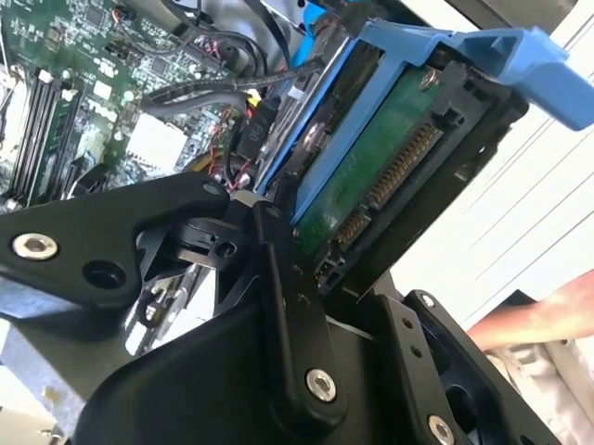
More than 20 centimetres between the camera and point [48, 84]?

Yes.

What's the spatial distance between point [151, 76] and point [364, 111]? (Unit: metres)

0.265 metres.

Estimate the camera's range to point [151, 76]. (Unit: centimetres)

31.7 centimetres.

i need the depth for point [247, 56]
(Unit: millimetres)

314 millimetres.

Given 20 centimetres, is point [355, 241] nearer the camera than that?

Yes.

